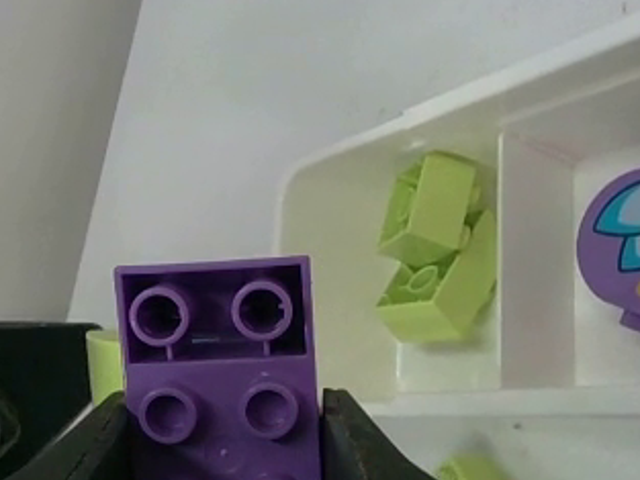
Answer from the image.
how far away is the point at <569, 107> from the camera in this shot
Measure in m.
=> about 0.242 m
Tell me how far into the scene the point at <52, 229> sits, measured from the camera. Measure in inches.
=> about 27.9 in
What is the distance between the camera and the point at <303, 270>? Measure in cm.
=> about 13.0 cm
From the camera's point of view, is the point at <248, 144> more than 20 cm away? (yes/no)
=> yes
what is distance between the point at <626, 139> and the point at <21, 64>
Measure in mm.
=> about 551 mm
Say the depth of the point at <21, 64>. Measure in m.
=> about 0.672 m
